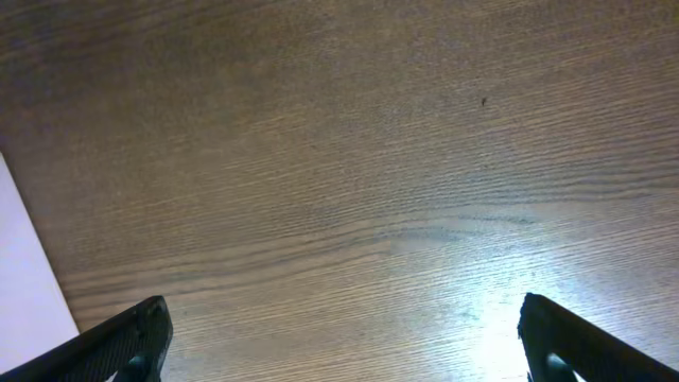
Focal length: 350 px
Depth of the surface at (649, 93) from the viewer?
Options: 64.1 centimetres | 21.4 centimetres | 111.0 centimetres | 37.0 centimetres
21.4 centimetres
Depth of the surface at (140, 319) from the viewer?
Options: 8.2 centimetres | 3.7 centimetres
8.2 centimetres
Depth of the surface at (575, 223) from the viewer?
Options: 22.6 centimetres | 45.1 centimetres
22.6 centimetres
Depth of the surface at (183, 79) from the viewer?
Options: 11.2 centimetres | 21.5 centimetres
21.5 centimetres
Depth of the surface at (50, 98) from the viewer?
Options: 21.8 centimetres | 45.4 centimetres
21.8 centimetres
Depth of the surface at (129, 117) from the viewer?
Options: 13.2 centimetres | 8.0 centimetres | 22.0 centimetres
22.0 centimetres
